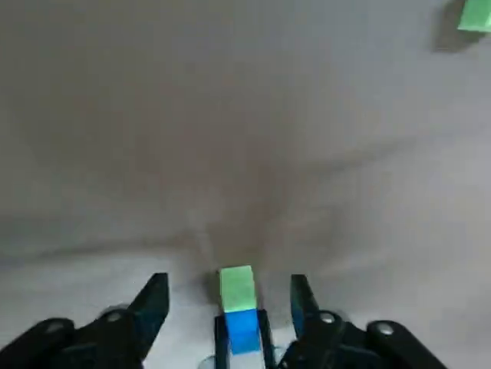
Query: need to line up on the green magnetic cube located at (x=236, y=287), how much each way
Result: right by 2 mm; down by 13 mm
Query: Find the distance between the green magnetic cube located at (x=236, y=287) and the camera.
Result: 182 mm
